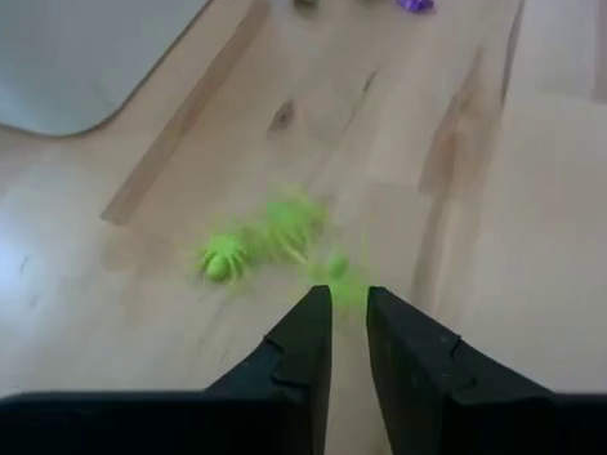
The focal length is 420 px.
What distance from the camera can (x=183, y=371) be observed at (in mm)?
116

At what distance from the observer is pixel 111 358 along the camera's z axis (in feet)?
0.397

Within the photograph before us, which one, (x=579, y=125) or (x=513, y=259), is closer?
(x=513, y=259)

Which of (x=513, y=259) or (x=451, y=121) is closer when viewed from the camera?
(x=513, y=259)

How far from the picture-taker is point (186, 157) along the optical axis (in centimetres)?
15.6

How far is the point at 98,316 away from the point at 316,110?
4.03 inches

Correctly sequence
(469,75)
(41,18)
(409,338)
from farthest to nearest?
(469,75) → (41,18) → (409,338)

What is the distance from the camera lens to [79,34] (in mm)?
151

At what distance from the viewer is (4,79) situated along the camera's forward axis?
154mm

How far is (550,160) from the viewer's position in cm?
13.4

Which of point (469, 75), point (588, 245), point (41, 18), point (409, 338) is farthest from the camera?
point (469, 75)

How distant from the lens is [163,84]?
0.593ft

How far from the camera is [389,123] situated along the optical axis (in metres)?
0.149

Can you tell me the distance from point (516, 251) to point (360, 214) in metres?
0.047

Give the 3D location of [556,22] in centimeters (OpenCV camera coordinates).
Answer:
(10.7, -8.7, 17.4)

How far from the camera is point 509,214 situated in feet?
0.414

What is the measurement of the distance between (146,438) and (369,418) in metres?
0.081

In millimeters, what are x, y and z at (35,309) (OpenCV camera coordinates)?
(-85, 26, 132)

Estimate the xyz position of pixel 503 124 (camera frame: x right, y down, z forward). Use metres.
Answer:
(0.069, -0.036, 0.143)

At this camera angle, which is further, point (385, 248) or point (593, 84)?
point (593, 84)

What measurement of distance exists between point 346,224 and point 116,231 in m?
0.079

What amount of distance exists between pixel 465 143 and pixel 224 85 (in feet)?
0.325

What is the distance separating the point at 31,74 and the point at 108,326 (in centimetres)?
9.9
